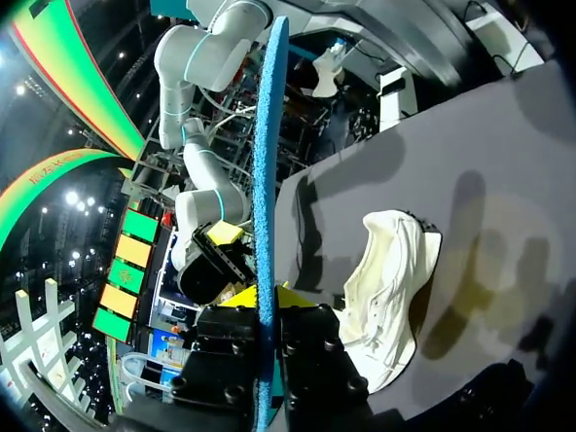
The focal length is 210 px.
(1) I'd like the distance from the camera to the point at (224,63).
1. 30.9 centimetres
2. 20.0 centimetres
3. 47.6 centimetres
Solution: 1
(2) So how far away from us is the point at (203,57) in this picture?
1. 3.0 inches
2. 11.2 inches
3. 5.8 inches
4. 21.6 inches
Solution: 2
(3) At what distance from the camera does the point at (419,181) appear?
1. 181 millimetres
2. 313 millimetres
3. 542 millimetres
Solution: 2
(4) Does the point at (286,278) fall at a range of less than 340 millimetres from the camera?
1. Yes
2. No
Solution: 2
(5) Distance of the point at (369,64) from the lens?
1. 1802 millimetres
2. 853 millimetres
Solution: 2
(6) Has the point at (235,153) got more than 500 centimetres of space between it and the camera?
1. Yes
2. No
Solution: 2
